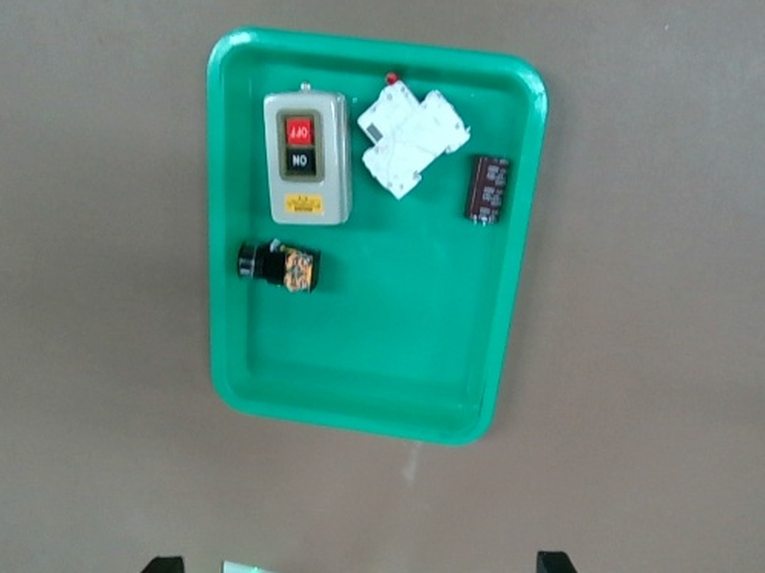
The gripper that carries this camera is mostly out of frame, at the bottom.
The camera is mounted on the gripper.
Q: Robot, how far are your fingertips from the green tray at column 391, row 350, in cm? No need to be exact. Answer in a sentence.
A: Distance is 39 cm.
